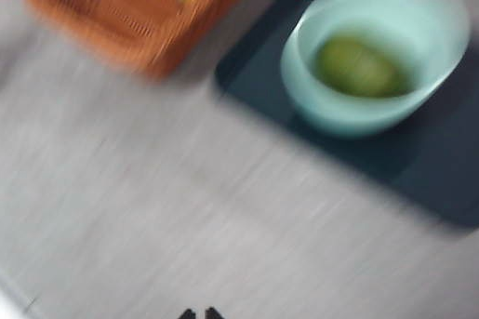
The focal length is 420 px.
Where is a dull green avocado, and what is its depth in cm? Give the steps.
Location: (351, 65)
Edges: (321, 46), (398, 95)
Size in the image = sqrt((398 - 321)^2 + (95 - 46)^2) = 91 px
True size ≈ 7.4 cm
Distance = focal length * true size / size in the image = 420 * 7.4 / 91 = 34.2 cm
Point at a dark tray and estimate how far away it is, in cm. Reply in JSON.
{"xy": [431, 158], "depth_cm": 33.3}
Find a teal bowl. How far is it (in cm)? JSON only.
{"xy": [425, 33], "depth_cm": 32.8}
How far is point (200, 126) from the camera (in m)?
0.40
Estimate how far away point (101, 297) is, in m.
0.35
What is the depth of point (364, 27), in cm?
34.5
